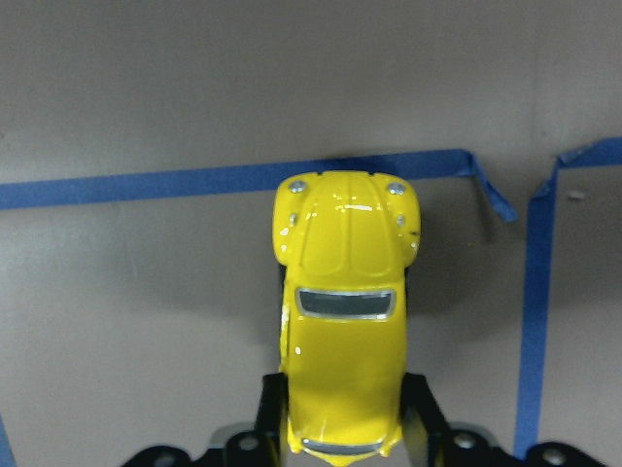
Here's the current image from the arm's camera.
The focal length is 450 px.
Question: Is the yellow beetle car seen at (344,282) out past 7 in from the camera?
Answer: No

Question: Please estimate how far pixel (475,267) lies from the yellow beetle car seen at (344,282). Tell me briefly.
Answer: Best guess: 2.7 in.

Question: For pixel (232,254) and pixel (355,252), how much farther from the camera is the first? Tell me briefly.
Answer: 1.7 in, approximately.

